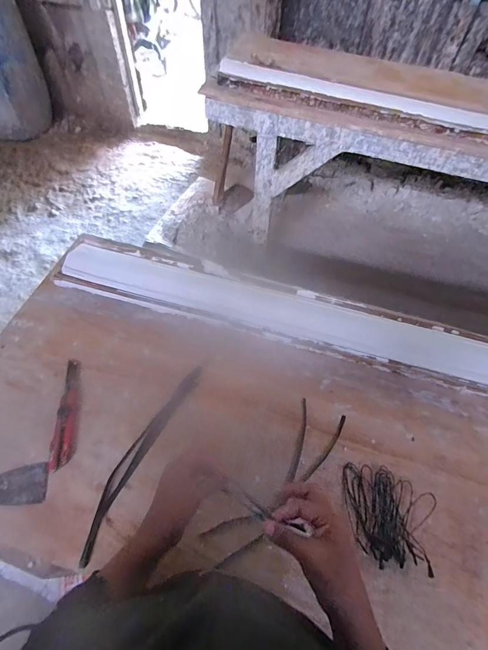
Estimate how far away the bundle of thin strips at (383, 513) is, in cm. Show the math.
Edges: (381, 465), (382, 570)
Actual size across the view ≈ 16.4 cm
Size in pixels = sqrt((382 - 381)^2 + (570 - 465)^2) = 105 px
Focal length ≈ 350 px
Depth = focal length * actual size / size in pixels = 350 * 16.4 / 105 = 54.7 cm
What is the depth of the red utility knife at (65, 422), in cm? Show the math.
Edges: (76, 360), (52, 472)
Actual size across the view ≈ 19.9 cm
Size in pixels = sqrt((76 - 52)^2 + (472 - 360)^2) = 115 px
Depth = focal length * actual size / size in pixels = 350 * 19.9 / 115 = 60.6 cm
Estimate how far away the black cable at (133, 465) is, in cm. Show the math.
Edges: (200, 366), (78, 567)
Actual size across the view ≈ 39.1 cm
Size in pixels = sqrt((200 - 78)^2 + (567 - 366)^2) = 235 px
Depth = focal length * actual size / size in pixels = 350 * 39.1 / 235 = 58.2 cm
